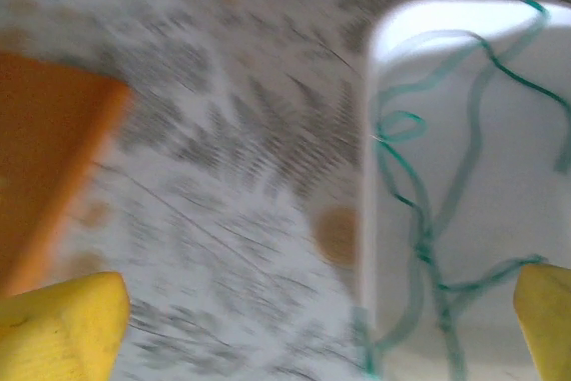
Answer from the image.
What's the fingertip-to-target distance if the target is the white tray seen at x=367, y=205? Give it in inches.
7.0 in
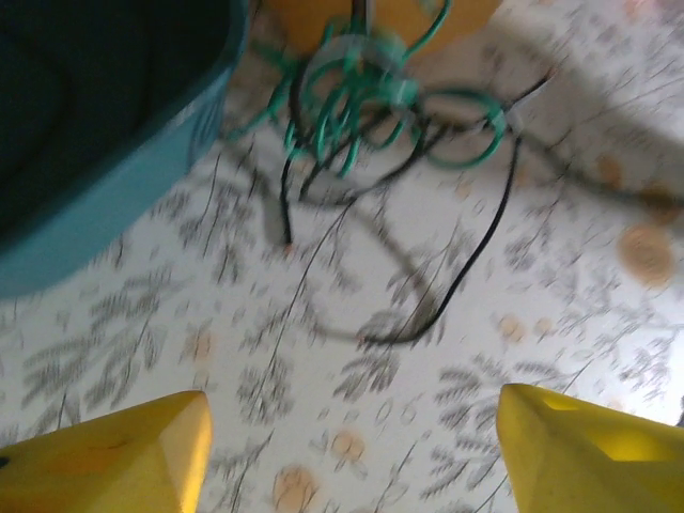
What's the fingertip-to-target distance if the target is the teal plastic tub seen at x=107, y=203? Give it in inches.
4.1 in
